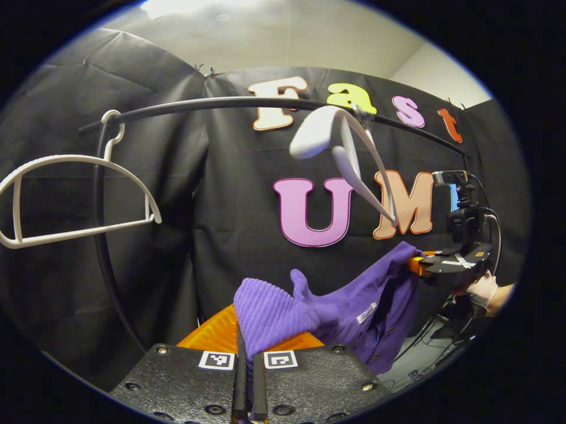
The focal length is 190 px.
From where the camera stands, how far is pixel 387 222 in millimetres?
643

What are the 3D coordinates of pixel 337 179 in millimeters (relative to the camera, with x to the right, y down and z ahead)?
(197, -131, 645)

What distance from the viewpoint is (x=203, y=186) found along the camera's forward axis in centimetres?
68.2

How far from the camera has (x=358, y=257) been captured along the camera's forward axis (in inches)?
25.26

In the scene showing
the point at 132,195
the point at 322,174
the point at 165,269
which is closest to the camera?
the point at 132,195

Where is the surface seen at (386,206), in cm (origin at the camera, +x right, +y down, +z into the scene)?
(39.1, -2.2, 63.1)

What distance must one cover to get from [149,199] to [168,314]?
0.47 metres

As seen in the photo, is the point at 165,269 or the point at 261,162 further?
the point at 261,162

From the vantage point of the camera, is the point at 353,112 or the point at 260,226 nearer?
the point at 353,112

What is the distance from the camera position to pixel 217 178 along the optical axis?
0.68m

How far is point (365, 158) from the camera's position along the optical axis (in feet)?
2.11

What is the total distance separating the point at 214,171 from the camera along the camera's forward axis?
0.68 metres

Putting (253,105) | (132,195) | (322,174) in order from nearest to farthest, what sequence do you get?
(253,105) < (132,195) < (322,174)

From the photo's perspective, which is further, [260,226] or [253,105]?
[260,226]

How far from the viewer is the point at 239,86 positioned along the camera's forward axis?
0.71 metres

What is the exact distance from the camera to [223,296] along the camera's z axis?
2.163 feet

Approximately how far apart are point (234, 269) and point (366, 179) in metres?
0.62

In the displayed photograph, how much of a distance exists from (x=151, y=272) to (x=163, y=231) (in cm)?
15.4

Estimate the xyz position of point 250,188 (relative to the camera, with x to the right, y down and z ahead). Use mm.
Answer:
(-115, -99, 671)

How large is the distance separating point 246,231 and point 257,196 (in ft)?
0.48

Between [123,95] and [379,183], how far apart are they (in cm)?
91.5

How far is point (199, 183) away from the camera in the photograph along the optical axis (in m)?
0.68

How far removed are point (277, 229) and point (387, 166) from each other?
1.673 feet
